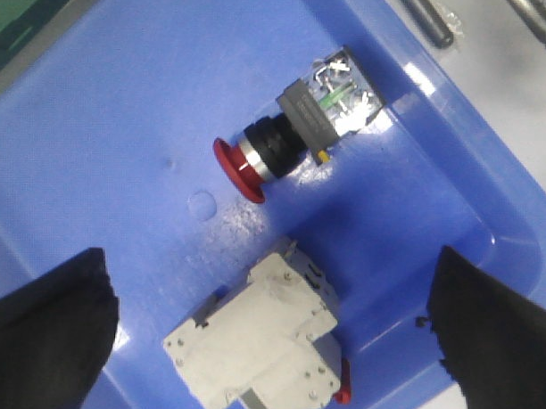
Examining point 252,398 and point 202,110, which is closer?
point 252,398

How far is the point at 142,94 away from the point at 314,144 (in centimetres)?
10.4

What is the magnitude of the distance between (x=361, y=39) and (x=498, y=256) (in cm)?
11.9

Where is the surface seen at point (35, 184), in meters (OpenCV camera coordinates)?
(-0.135, -0.012, 0.253)

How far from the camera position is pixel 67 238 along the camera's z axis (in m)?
0.25

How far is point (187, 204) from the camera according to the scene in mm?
236

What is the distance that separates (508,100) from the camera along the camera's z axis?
20.5 cm

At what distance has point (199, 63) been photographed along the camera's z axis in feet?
0.75

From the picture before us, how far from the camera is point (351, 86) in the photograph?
188mm

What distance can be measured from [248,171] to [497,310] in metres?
0.13

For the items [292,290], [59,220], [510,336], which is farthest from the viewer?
[59,220]

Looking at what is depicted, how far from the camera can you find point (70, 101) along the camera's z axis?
9.59 inches

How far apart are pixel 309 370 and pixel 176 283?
87mm

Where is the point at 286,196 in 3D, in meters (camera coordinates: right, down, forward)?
(0.007, -0.004, 0.226)

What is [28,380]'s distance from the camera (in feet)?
0.23

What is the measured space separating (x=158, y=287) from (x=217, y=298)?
0.115ft

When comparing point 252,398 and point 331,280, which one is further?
point 331,280

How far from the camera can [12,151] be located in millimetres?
253

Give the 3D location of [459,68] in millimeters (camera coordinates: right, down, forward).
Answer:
(89, -65, 208)

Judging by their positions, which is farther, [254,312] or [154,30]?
[154,30]

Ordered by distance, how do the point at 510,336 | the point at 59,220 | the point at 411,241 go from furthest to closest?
the point at 59,220 > the point at 411,241 > the point at 510,336

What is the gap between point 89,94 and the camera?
9.48 inches

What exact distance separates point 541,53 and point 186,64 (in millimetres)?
173
